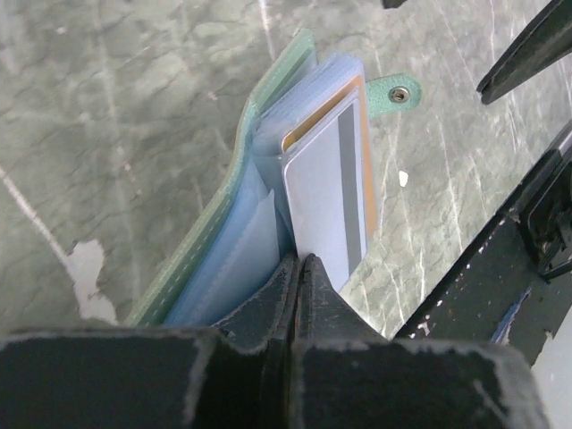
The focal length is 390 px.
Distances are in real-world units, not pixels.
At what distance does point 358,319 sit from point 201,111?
124 mm

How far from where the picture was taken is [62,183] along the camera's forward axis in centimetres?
14.5

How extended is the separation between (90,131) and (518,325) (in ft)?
1.02

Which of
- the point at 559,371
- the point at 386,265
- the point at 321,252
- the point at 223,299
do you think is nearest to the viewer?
the point at 223,299

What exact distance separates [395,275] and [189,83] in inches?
6.00

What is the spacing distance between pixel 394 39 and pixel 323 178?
152 mm

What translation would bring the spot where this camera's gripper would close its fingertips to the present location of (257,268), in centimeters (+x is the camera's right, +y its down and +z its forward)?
(-1.6, -0.2, -3.0)

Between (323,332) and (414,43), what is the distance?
0.781 feet

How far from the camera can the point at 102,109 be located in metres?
0.15

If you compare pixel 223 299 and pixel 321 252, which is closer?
pixel 223 299

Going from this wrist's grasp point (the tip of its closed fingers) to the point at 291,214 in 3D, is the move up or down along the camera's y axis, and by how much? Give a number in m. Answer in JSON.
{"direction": "up", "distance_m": 0.019}

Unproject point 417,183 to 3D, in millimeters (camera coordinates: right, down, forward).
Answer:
(86, -20, 244)

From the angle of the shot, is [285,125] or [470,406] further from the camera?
[285,125]

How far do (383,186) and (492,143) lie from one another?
130 mm

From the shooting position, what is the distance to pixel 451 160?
0.26m

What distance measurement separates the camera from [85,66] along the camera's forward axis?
15.2 cm

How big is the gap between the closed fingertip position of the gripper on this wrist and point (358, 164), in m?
0.05

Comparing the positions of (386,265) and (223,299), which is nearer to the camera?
(223,299)

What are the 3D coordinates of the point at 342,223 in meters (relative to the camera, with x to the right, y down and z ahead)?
(0.025, 0.004, 0.164)

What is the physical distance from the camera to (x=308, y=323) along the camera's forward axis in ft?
0.27

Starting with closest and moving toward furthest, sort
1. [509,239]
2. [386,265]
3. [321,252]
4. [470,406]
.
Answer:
[470,406] < [321,252] < [386,265] < [509,239]

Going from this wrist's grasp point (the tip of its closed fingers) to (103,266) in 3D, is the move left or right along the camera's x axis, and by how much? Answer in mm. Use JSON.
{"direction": "left", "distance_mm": 75}

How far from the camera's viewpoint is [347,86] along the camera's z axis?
0.15 m

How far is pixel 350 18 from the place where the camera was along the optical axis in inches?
8.85

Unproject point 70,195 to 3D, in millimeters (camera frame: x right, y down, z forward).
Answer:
(-77, -7, 146)

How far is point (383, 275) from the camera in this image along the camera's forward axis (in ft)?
0.73

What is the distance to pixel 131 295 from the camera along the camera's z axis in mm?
153
